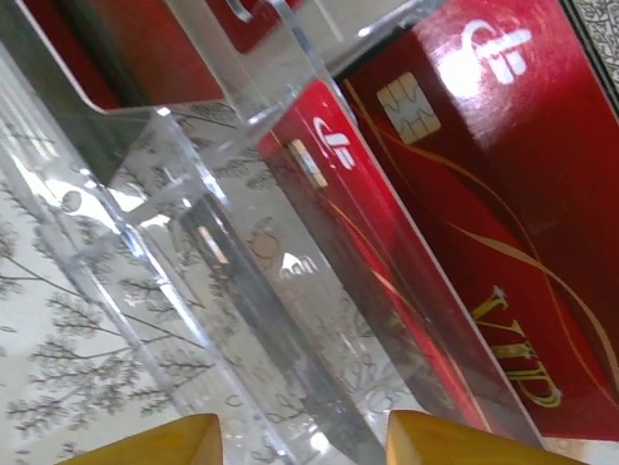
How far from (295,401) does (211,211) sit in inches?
3.00

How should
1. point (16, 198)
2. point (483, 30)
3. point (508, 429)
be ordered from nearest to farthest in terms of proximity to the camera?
1. point (483, 30)
2. point (508, 429)
3. point (16, 198)

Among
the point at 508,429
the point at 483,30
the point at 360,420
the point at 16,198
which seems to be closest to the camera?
the point at 483,30

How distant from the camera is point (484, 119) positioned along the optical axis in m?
0.080

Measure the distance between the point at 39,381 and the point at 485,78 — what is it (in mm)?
169

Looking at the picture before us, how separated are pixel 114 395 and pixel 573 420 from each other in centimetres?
14.3

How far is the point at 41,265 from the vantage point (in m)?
0.164

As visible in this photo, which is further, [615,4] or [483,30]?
[615,4]

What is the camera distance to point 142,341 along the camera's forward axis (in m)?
0.170

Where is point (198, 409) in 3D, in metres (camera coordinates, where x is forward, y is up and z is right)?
(0.174, -0.064, -0.040)

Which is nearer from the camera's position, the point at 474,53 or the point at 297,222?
the point at 474,53

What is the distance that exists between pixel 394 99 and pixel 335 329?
11.0cm

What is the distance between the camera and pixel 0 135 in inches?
6.27

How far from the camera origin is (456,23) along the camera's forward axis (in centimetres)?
7.4

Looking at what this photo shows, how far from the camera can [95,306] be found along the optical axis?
0.548 ft

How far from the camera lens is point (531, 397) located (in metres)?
0.101

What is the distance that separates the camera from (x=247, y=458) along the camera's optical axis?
17.8cm

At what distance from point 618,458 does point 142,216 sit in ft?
0.698

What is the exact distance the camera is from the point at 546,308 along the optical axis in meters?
0.090

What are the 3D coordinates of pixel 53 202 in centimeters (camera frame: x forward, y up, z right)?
(16.3, 1.0, -8.6)

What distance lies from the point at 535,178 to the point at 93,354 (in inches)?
5.97

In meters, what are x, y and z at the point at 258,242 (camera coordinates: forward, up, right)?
(0.173, -0.004, -0.018)

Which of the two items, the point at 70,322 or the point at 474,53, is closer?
the point at 474,53
